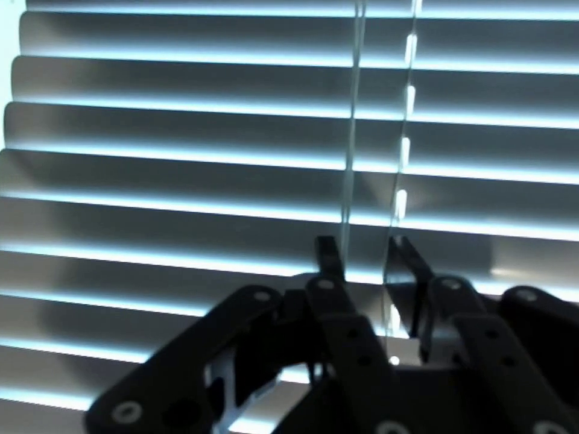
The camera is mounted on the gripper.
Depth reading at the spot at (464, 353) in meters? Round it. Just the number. 0.09
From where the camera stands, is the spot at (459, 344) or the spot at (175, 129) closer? spot at (459, 344)
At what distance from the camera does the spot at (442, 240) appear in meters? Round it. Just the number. 0.20
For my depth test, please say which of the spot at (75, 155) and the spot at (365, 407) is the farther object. spot at (75, 155)
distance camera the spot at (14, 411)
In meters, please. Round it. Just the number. 0.22
